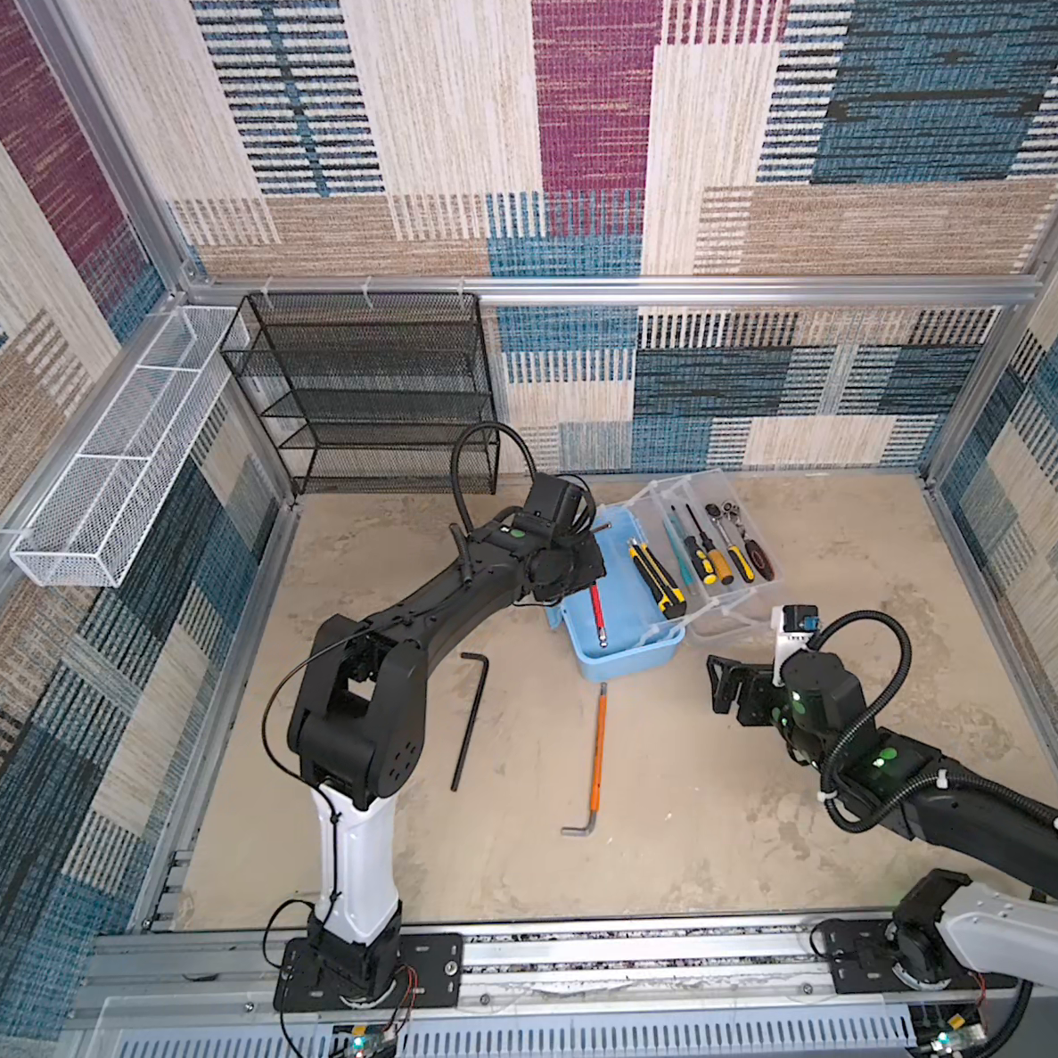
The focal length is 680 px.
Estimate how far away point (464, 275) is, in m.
0.958
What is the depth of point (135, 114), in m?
0.796
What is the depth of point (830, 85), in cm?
78.4
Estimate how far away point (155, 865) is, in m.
0.879
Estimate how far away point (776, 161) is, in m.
0.848
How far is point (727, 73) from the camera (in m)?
0.769
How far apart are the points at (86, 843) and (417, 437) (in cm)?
72.7
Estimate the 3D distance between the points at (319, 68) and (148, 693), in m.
0.781
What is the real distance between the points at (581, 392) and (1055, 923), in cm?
90.2
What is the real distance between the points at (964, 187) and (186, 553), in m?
1.173
